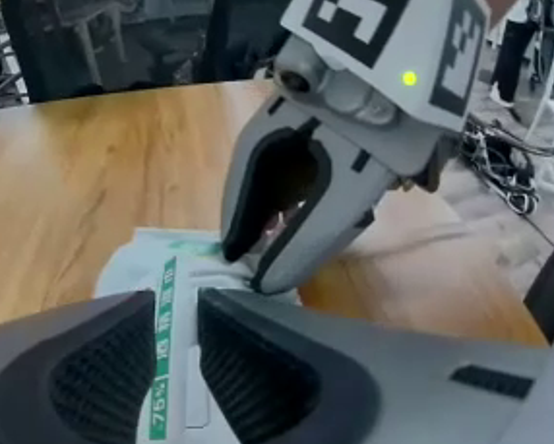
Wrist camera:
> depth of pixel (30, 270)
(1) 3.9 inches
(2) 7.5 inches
2
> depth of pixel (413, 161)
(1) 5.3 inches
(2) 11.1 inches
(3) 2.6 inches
1
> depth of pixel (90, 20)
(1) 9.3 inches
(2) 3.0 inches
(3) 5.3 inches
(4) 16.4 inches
4
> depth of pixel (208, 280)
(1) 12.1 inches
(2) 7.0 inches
2
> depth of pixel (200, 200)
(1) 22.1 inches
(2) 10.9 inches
2
